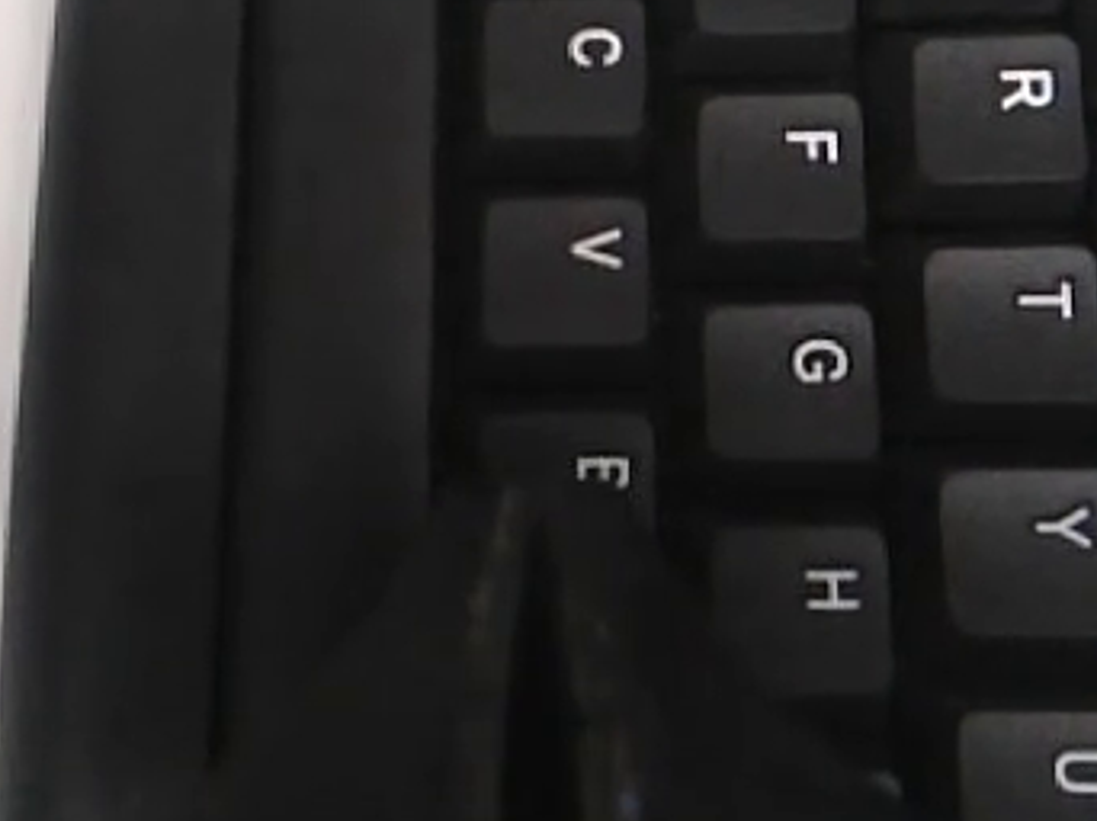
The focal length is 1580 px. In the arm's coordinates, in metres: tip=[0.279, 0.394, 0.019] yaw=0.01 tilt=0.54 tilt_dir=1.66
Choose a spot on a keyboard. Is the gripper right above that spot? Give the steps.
Keyboard: at (841, 46)
Going straight down, the gripper lands at: (535, 670)
Gap right in the image ≈ 0.027 m
Gap up in the image ≈ 0.054 m
Image right, in the arm's axes = (cos(yaw), sin(yaw)) = (cos(0.01), sin(0.01)) = (1.000, 0.010)
Image up, in the arm's axes = (-sin(yaw), cos(yaw)) = (-0.010, 1.000)
Move = gap right * image right + gap up * image up = 0.027 * (1.000, 0.010) + 0.054 * (-0.010, 1.000) = (0.026, 0.054) m
New position = tip + move = (0.279, 0.394) + (0.026, 0.054) = (0.305, 0.448) m
Distance to move = sqrt(0.026^2 + 0.054^2) = 0.060 m
Lined up (within 0.02 m)? 0.060 >= 0.02, so no
